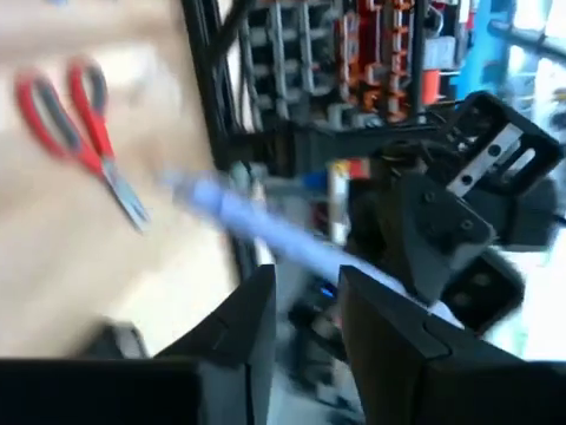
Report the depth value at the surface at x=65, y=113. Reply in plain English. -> From the viewpoint of this photo, the surface at x=65, y=113 is 307 mm away.
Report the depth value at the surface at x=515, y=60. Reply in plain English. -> From the viewpoint of this photo, the surface at x=515, y=60 is 3908 mm away.
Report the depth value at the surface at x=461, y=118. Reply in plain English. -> From the viewpoint of this photo, the surface at x=461, y=118 is 213 mm away.
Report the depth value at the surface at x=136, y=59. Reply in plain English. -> From the viewpoint of this photo, the surface at x=136, y=59 is 400 mm away.
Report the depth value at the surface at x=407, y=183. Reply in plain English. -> From the viewpoint of this photo, the surface at x=407, y=183 is 207 mm away.
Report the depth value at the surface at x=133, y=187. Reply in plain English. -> From the viewpoint of this photo, the surface at x=133, y=187 is 404 mm away.
